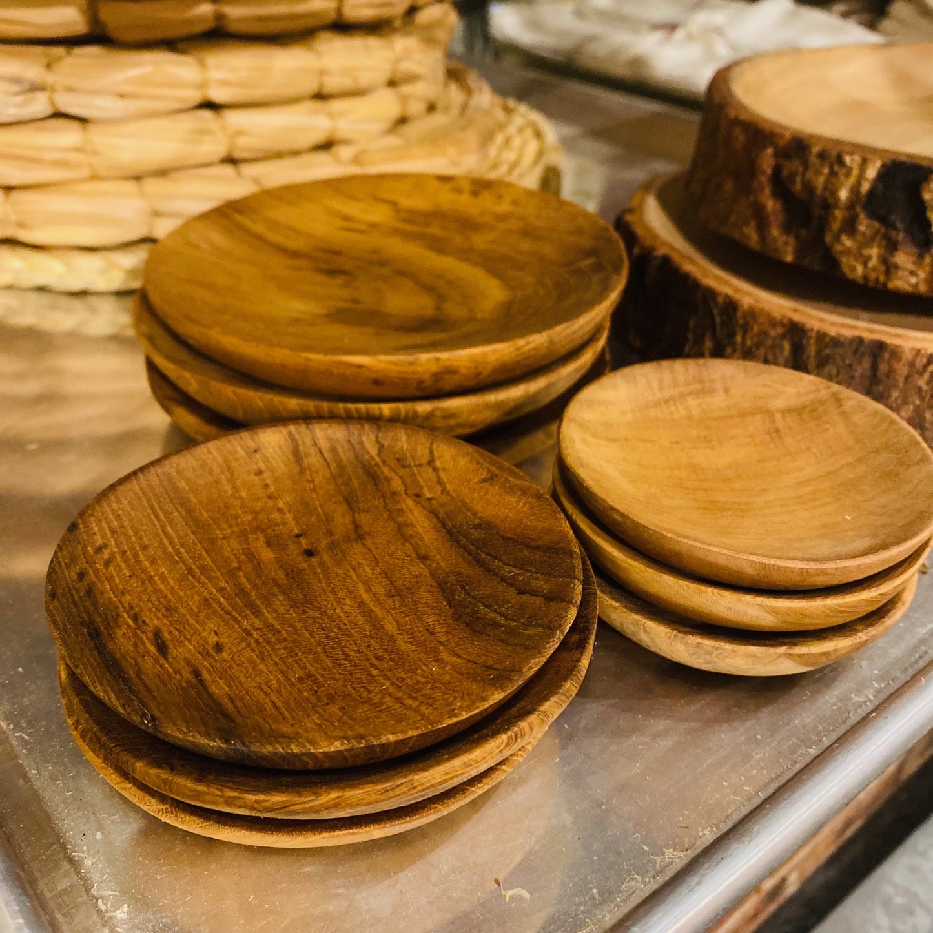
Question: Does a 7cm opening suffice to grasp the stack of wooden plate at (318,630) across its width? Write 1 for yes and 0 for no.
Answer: 0

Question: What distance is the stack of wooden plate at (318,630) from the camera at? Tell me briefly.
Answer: The stack of wooden plate at (318,630) has a depth from the camera of 0.354m.

